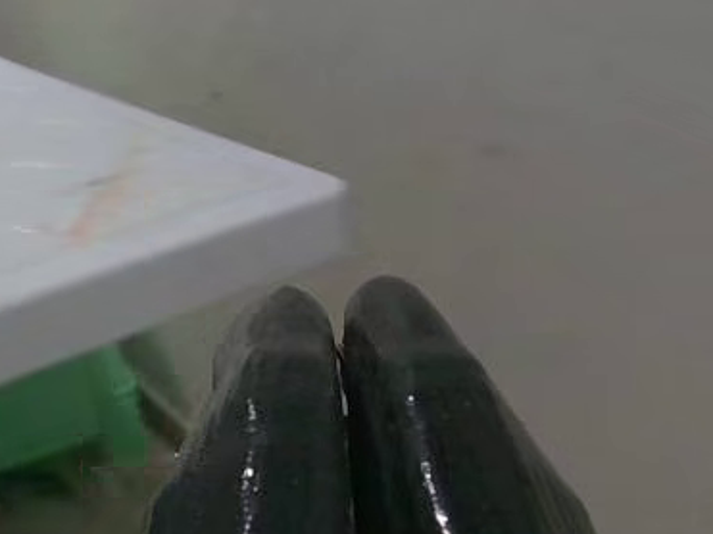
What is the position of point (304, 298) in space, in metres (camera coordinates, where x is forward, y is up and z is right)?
(0.094, -0.004, -0.006)

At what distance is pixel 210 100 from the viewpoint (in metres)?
0.928

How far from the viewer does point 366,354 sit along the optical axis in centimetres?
8.0

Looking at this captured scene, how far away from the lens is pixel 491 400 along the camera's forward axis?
72 millimetres

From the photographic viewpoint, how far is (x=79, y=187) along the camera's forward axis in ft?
1.614

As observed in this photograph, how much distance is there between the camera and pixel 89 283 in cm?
38.3

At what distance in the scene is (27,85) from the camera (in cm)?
76.7

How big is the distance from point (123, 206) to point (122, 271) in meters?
0.084

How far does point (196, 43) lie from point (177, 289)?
57.7cm

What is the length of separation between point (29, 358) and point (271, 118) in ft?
1.770

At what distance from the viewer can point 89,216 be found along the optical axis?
17.75 inches

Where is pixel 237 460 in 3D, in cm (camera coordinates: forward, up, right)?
(6.3, -1.6, -1.0)

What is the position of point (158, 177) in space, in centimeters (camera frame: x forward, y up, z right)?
(51.0, 5.9, -13.2)

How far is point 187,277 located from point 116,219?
0.202ft

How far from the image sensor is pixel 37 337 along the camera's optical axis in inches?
14.57

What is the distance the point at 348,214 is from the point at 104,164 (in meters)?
0.178

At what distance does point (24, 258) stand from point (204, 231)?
9.8 centimetres

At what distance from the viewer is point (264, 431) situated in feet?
0.216
